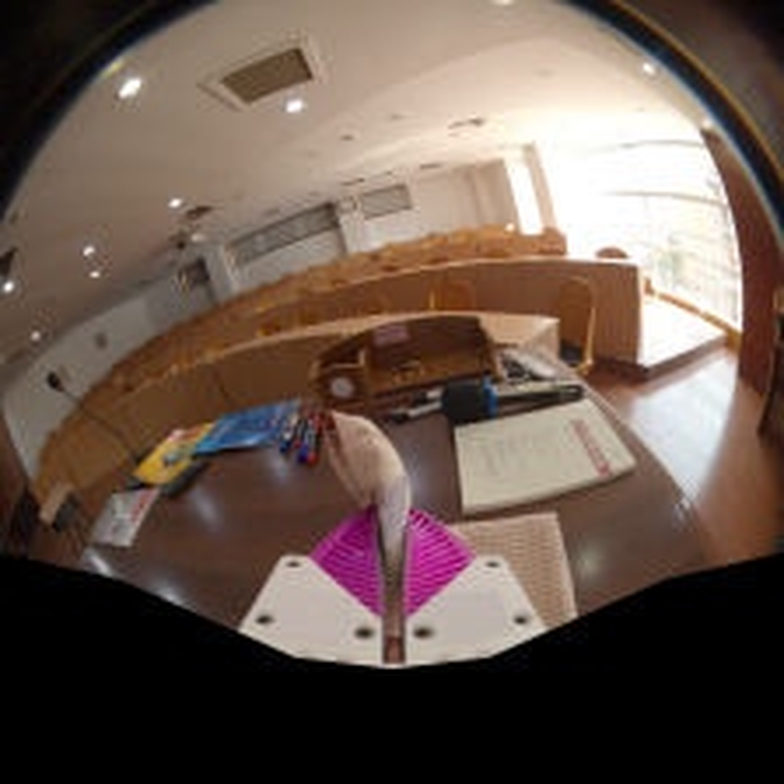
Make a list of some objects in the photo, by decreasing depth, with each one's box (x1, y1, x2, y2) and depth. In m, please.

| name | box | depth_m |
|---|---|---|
| wooden chair | [256, 318, 284, 340] | 3.271 |
| wooden chair | [294, 308, 322, 329] | 3.094 |
| wooden chair | [357, 294, 388, 315] | 2.717 |
| wooden chair | [430, 280, 476, 312] | 2.458 |
| wooden chair | [550, 276, 595, 374] | 1.659 |
| wooden desk organizer | [312, 315, 497, 410] | 0.733 |
| blue book | [196, 399, 301, 455] | 0.720 |
| yellow book | [133, 424, 214, 486] | 0.707 |
| black microphone | [441, 378, 584, 424] | 0.514 |
| white paper notebook | [455, 399, 637, 514] | 0.392 |
| woven beige placemat | [448, 514, 578, 630] | 0.278 |

